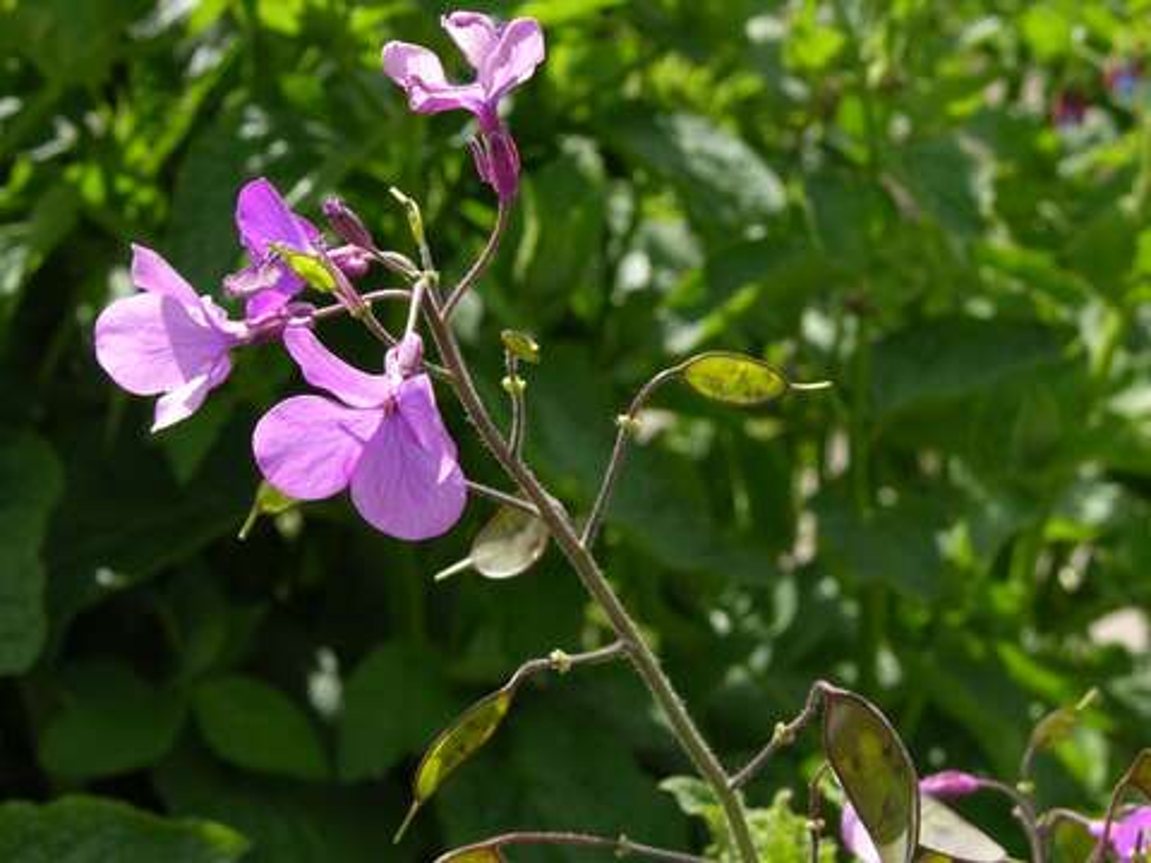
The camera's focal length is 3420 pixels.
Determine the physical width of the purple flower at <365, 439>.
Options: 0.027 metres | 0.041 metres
0.027 metres
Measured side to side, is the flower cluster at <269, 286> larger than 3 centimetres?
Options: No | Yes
Yes
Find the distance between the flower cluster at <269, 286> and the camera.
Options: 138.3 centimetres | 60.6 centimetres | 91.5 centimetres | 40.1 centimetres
40.1 centimetres
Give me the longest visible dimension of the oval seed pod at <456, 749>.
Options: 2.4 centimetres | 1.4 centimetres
2.4 centimetres
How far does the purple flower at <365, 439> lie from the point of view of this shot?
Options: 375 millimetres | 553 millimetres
375 millimetres
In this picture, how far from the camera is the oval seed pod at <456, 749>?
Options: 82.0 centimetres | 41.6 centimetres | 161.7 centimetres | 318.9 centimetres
41.6 centimetres
